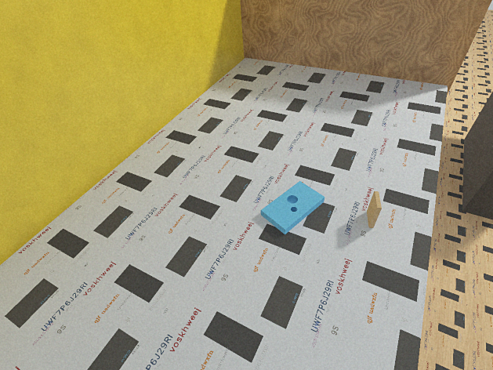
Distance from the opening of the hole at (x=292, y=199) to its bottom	1cm
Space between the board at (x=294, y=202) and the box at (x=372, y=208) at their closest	9cm
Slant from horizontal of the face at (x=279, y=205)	0°
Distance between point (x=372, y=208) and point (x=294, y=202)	16cm
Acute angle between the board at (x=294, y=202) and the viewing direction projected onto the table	52°
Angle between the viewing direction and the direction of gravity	45°
